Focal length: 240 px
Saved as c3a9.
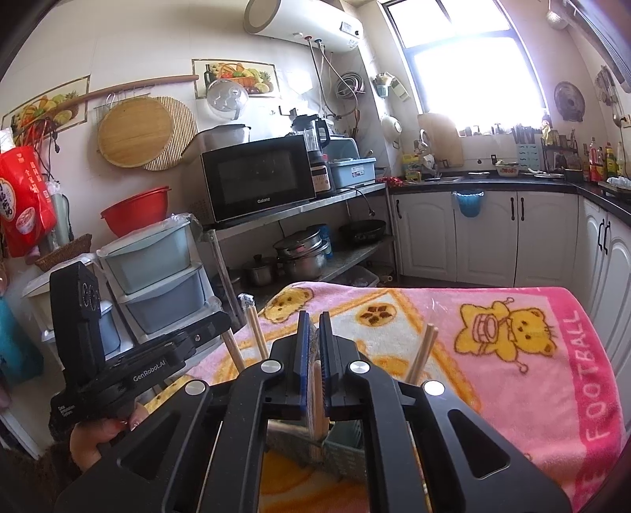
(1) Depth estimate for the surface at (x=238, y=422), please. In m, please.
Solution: 0.053
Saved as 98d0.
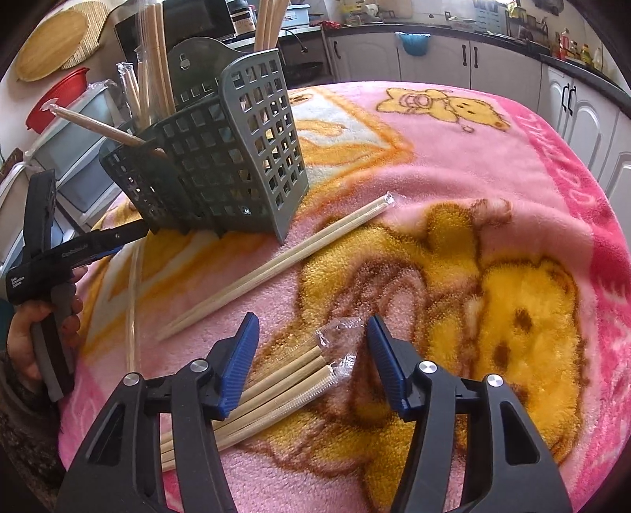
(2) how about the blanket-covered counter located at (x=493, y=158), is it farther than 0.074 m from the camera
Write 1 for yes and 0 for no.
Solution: 1
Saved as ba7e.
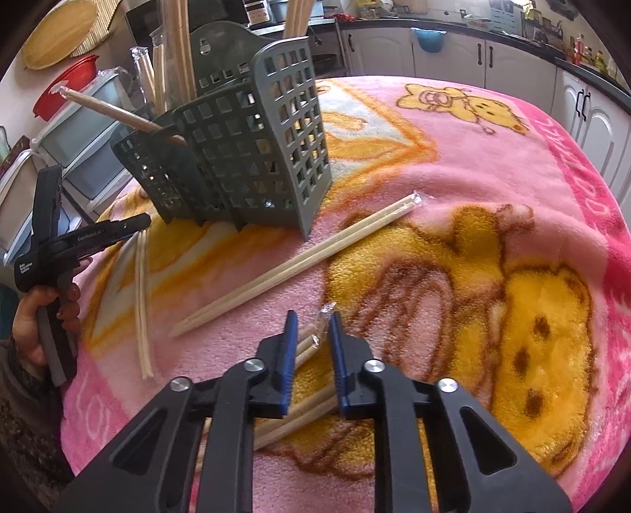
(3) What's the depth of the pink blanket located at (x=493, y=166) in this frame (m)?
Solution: 0.168
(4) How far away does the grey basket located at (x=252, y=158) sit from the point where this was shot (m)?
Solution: 0.125
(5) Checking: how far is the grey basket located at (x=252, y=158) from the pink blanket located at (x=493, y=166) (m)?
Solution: 0.210
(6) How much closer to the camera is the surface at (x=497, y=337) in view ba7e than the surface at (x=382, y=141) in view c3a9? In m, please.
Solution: 1.545
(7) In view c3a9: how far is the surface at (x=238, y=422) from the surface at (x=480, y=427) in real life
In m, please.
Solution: 0.069
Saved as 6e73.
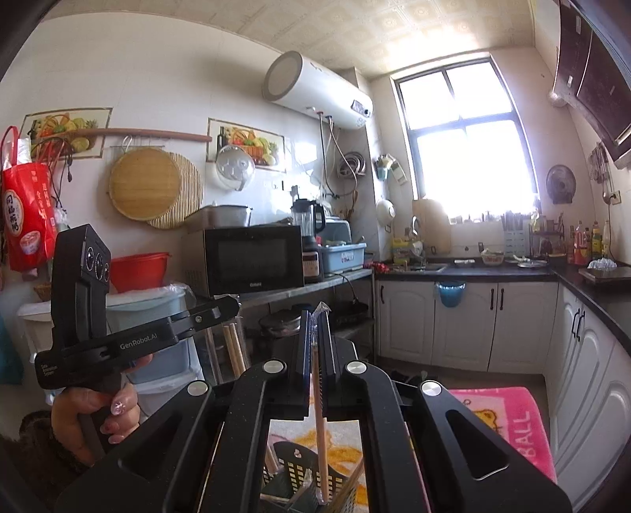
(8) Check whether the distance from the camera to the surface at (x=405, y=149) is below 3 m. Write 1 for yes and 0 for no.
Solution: 1
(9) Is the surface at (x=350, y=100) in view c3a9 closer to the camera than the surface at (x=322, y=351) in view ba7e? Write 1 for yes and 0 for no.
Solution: 0
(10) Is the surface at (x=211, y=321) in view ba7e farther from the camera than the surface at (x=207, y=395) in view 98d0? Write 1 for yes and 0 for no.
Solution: 1
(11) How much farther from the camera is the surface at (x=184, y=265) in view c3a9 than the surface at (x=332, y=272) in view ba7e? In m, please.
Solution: 0.597
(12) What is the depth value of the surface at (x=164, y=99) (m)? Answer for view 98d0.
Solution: 0.106
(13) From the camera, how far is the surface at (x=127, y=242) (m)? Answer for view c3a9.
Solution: 0.571
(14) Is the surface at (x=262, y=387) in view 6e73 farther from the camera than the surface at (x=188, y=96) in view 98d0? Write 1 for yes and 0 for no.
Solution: 0
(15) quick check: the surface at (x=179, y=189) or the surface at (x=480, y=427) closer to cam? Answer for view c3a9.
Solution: surface at (x=480, y=427)
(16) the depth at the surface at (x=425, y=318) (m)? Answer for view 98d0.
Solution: 0.115
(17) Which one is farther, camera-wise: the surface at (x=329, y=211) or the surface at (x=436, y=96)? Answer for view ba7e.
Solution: surface at (x=436, y=96)
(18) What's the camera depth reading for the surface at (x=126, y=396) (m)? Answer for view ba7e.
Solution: 0.116
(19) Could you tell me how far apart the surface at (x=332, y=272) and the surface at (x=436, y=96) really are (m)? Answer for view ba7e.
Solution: 0.363
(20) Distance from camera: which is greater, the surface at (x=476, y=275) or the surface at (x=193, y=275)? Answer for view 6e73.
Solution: surface at (x=476, y=275)
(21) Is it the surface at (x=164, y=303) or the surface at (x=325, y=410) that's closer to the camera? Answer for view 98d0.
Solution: surface at (x=325, y=410)
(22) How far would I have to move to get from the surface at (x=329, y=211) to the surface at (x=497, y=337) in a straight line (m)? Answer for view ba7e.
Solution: 0.138
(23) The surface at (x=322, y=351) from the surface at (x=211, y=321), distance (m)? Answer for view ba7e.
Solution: 0.073
